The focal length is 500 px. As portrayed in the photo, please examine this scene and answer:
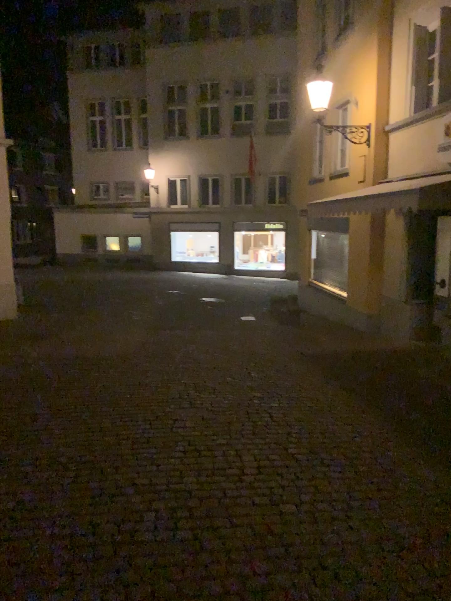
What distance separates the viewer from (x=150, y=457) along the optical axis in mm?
3586

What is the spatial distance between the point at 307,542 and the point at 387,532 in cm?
47

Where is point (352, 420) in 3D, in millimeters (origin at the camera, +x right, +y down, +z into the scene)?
(1172, 1159, 4578)

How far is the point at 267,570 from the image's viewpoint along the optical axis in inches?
93.3

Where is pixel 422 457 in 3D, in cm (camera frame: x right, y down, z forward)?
(151, 125, 379)

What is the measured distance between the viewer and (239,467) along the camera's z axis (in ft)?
11.4

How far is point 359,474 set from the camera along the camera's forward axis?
11.3ft

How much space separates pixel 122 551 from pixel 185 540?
0.32 meters

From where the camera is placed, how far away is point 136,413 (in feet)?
14.9

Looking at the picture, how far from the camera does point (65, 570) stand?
233cm

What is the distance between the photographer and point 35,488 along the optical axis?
309cm

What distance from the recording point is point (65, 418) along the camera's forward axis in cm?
437

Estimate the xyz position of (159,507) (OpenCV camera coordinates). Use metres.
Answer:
(-0.38, 1.24, 2.89)

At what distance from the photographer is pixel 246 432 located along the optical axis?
4.18m
